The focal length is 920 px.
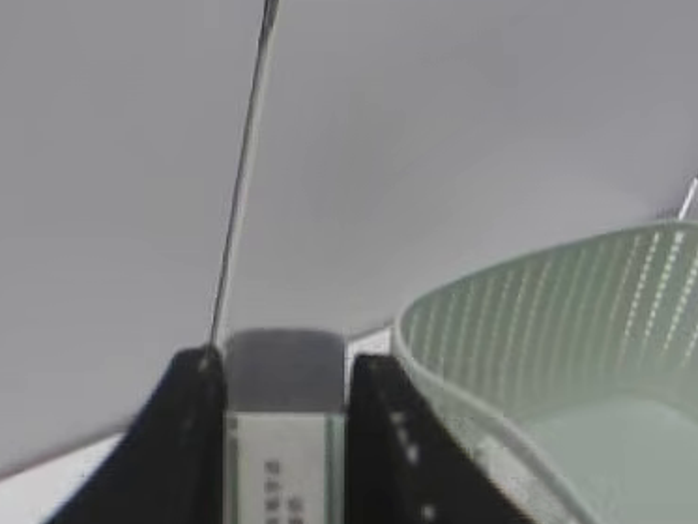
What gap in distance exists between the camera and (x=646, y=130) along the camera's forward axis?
568 mm

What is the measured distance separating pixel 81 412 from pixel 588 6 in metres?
0.304

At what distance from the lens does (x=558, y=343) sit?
0.423 m

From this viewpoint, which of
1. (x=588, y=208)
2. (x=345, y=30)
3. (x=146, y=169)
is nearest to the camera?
(x=146, y=169)

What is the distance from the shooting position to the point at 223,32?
1.016ft

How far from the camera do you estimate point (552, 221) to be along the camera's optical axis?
0.552 metres

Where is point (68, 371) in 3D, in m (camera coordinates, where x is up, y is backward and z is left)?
(-0.041, -0.339, 0.104)

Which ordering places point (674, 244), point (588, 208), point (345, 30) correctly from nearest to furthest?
point (345, 30) → point (674, 244) → point (588, 208)

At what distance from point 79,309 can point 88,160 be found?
0.199 ft

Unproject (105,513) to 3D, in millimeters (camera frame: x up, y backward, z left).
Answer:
(-22, -81, 21)

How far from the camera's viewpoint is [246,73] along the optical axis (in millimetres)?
327

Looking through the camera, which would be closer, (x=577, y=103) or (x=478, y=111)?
(x=478, y=111)

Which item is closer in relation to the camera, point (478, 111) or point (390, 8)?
point (390, 8)

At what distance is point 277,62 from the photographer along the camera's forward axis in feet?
1.097

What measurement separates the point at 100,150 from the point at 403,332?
123 mm

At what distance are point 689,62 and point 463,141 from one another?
0.194m

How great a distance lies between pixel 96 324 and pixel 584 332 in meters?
0.219

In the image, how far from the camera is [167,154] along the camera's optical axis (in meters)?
0.321

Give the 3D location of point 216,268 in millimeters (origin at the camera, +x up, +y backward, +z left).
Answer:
(-3, -372, 54)

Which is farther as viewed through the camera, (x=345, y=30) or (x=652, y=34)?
(x=652, y=34)

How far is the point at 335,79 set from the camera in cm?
36.2

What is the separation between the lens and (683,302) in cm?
44.0

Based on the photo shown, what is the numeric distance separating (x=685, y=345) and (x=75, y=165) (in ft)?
0.967
